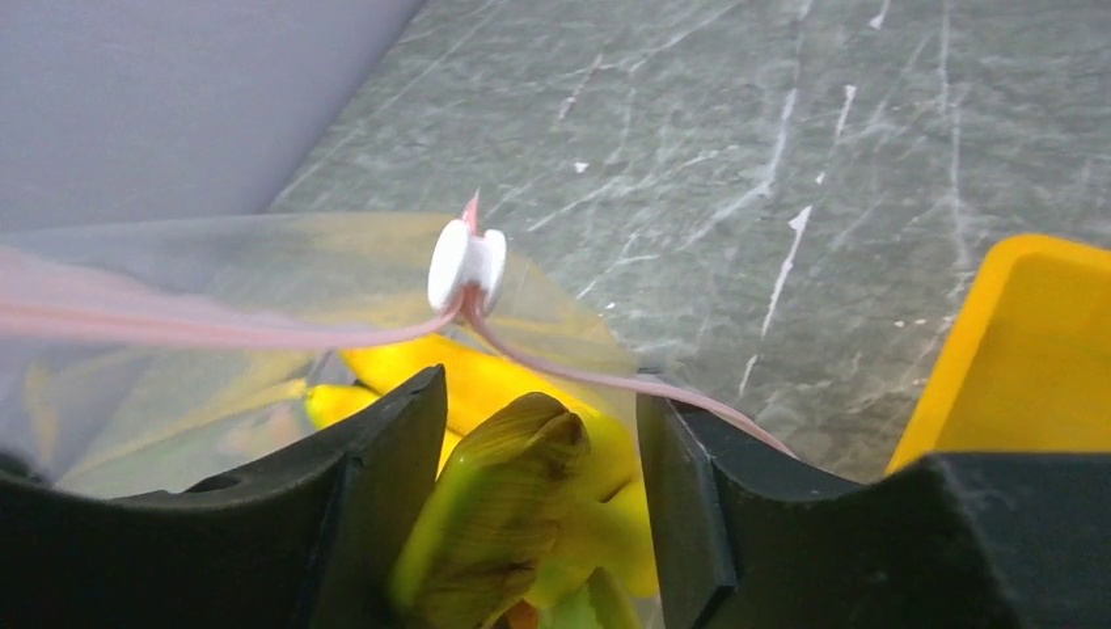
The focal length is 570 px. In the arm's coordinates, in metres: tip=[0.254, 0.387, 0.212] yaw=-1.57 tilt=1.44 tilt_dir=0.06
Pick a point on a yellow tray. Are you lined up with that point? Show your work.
Yellow tray: pixel (1016, 396)
Going straight down, the gripper lands at: (687, 527)
Error right in the picture ≈ 0.171 m
Error up in the picture ≈ 0.052 m
Picture right, in the arm's axes = (cos(yaw), sin(yaw)) = (cos(-1.57), sin(-1.57)) = (0.001, -1.000)
Picture up, in the arm's axes = (-sin(yaw), cos(yaw)) = (1.000, 0.001)
Move = error right × picture right + error up × picture up = 0.171 × (0.001, -1.000) + 0.052 × (1.000, 0.001) = (0.052, -0.171) m
New position = tip + move = (0.254, 0.387) + (0.052, -0.171) = (0.306, 0.216) m
Distance to move = √(0.052² + (-0.171)²) = 0.179 m
Lined up (within 0.02 m)? 0.179 ≥ 0.02, so no
